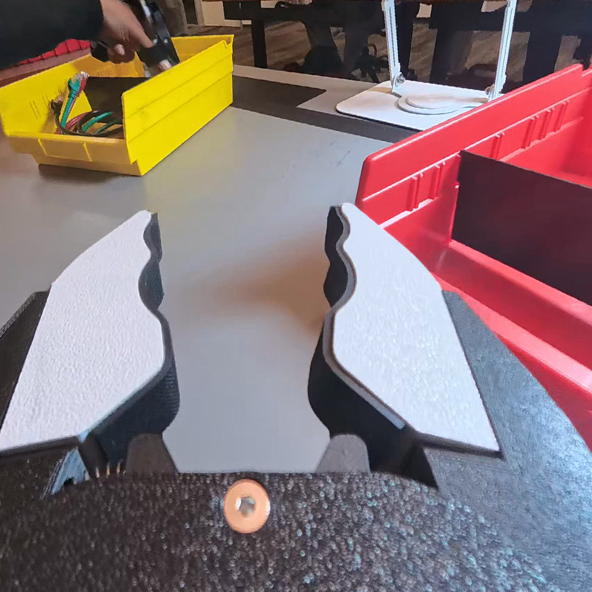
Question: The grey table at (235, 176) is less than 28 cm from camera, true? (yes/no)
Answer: no

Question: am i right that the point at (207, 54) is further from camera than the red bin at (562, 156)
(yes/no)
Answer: yes

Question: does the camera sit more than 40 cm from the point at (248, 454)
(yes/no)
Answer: no

